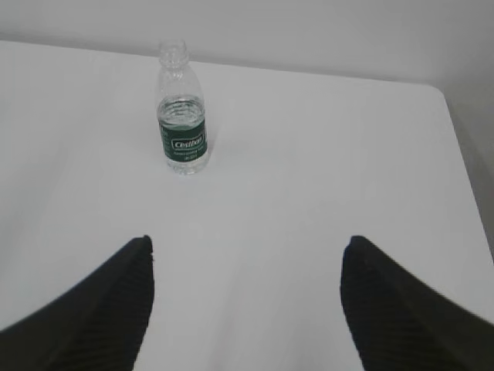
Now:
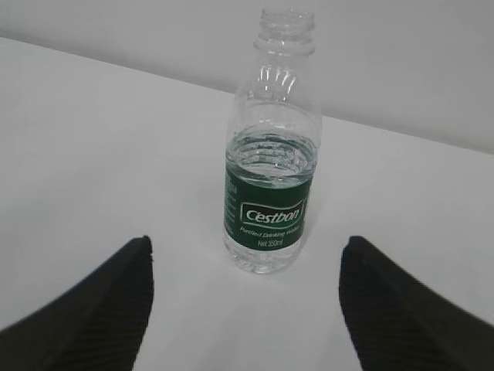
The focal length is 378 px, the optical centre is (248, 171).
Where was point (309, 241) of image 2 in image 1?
[213, 151]
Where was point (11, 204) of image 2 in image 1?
[26, 168]
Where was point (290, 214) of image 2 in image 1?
[197, 140]
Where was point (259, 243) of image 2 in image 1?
[185, 158]
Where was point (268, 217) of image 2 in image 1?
[186, 144]
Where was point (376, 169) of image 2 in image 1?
[249, 98]
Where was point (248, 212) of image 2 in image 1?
[176, 144]
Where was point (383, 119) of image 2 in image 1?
[253, 59]
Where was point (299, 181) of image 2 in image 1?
[198, 122]
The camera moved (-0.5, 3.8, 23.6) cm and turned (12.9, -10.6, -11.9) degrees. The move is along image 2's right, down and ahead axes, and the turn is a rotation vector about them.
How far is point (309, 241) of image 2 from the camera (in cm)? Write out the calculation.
Same point in image 1: (213, 151)
Lens distortion: small
Corrected for the turn = (213, 151) rotated by (-12.9, 10.6, 11.9) degrees = (279, 237)
Disparity in x = 279 - 309 = -30 px
Pixels from centre = 279 - 248 = 31 px
Depth = (focal length * move right - pixels from centre * move ahead) / disparity = (378 * (-0.5) - 31 * 23.6) / (-30) = (-189 - 731.6) / (-30) = -920.6 / (-30) = 30.7 cm
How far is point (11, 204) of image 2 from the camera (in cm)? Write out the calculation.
Same point in image 1: (26, 168)
Lens distortion: small
Corrected for the turn = (26, 168) rotated by (-12.9, 10.6, 11.9) degrees = (106, 215)
Disparity in x = 106 - 11 = 95 px
Pixels from centre = 106 - 248 = -142 px
Depth = (focal length * move right - pixels from centre * move ahead) / disparity = (378 * (-0.5) - (-142) * 23.6) / 95 = (-189 - (-3351.2)) / 95 = 3162.2 / 95 = 33.3 cm
